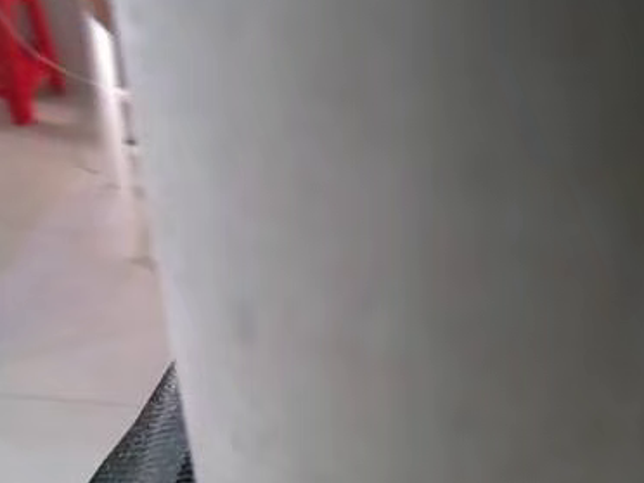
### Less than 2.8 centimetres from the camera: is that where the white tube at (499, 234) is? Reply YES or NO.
NO

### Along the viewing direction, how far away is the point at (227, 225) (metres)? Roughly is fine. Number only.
0.05

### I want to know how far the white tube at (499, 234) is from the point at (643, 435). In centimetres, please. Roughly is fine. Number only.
2

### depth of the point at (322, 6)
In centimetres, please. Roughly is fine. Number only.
4

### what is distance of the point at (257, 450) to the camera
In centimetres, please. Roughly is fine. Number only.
6

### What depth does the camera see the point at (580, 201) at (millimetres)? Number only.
45

